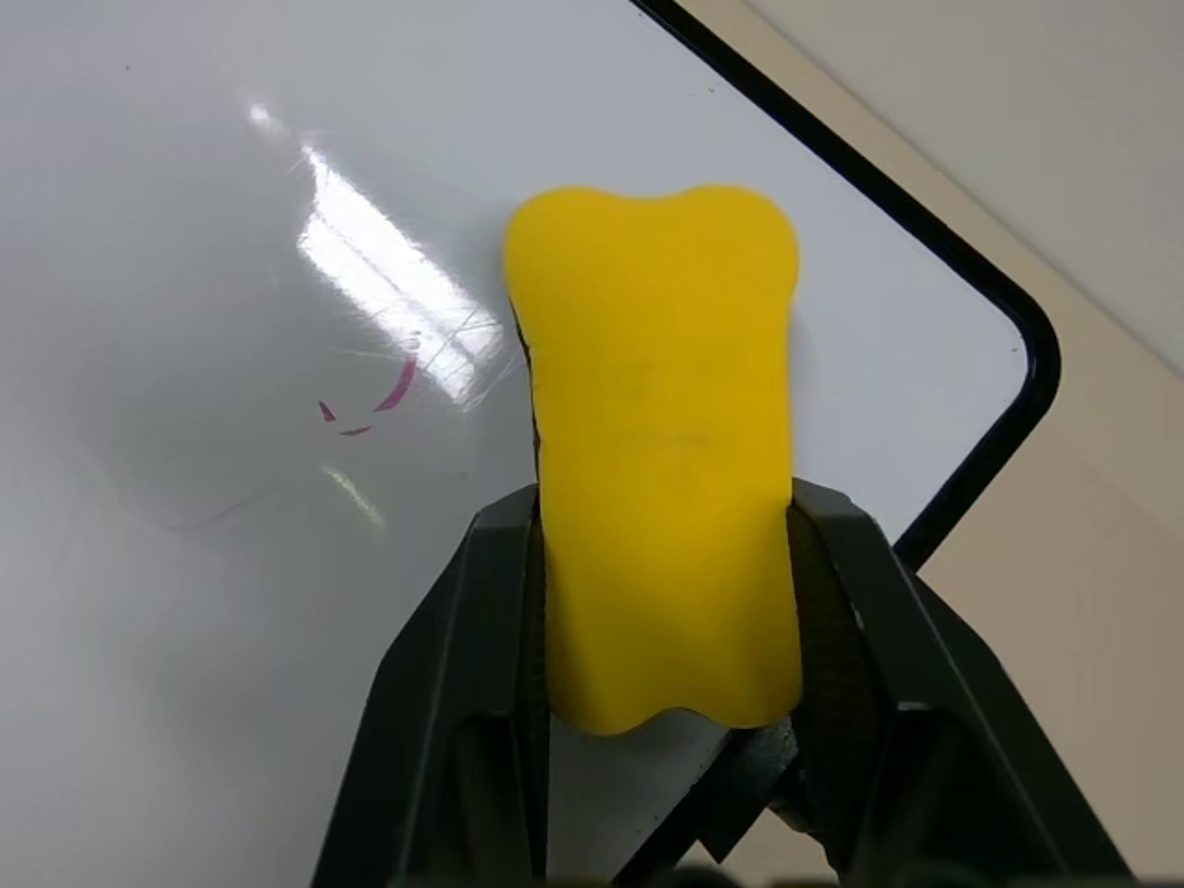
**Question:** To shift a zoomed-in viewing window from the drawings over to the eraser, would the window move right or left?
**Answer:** right

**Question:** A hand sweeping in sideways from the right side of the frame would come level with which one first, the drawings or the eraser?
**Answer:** the eraser

